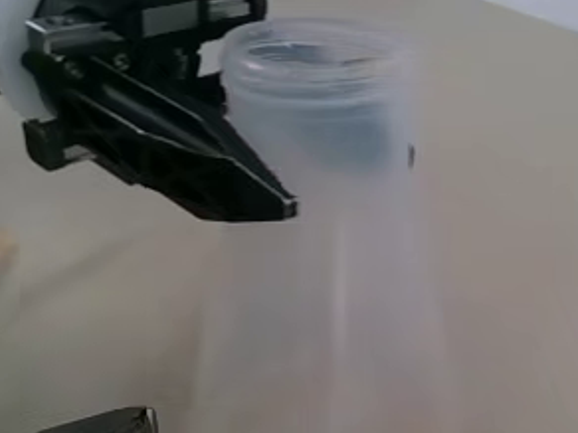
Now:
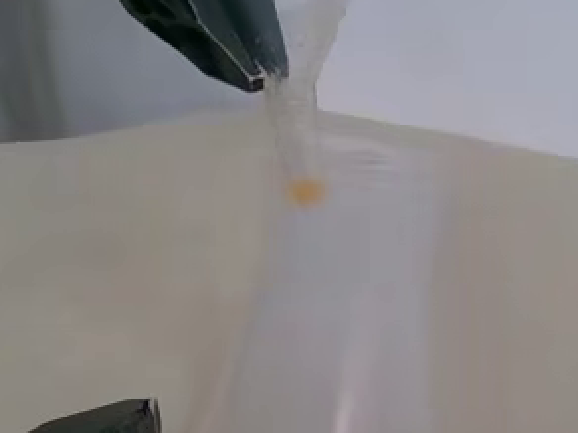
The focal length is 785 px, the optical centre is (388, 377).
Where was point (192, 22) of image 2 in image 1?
moved
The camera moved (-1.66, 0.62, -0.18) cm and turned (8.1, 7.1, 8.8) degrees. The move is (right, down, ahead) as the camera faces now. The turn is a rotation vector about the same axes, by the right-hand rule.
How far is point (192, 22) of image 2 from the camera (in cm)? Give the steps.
Same point in image 1: it moved, so can't triangulate
Depth by eye: about 17.0 cm
